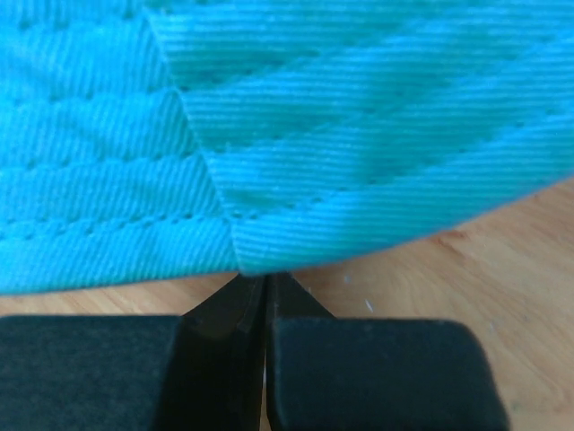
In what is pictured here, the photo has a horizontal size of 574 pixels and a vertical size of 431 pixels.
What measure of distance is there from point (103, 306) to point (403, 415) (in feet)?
0.522

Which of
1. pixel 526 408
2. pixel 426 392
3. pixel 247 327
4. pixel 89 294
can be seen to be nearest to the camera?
pixel 426 392

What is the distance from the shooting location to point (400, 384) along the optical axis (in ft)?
0.097

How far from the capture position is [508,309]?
0.136 metres

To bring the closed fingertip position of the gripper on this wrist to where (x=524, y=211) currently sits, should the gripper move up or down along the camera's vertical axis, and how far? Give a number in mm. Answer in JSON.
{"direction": "up", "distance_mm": 20}

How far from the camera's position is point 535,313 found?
0.134m

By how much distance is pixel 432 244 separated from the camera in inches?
5.89

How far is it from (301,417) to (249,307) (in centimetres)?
5.9

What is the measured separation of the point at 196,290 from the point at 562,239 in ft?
0.514

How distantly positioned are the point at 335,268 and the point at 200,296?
60mm

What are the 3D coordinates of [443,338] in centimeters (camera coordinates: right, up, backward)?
(1.5, -1.2, -3.2)

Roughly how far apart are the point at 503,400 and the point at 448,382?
12.6 cm

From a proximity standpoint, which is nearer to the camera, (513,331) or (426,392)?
(426,392)

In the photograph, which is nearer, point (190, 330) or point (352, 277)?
point (190, 330)

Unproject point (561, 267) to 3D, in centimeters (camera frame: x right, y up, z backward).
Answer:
(11.2, -2.2, -13.9)

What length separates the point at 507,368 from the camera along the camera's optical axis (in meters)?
0.128

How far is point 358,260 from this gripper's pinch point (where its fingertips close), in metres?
0.038

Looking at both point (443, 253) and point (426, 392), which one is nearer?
point (426, 392)

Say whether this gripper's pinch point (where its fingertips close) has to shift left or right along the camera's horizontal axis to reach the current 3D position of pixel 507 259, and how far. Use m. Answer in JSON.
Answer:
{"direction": "right", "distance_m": 0.099}

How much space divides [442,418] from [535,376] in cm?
13.2

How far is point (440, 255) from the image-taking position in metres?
0.147

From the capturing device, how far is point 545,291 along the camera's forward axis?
0.137 m

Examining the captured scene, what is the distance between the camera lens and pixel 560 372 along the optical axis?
0.411ft

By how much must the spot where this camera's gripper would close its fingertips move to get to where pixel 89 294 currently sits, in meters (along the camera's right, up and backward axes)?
(-0.083, -0.018, -0.010)

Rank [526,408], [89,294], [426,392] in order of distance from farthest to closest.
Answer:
[89,294]
[526,408]
[426,392]

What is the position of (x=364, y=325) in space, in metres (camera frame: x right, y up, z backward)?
(0.008, -0.011, -0.033)

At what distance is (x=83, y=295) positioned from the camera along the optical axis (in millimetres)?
159
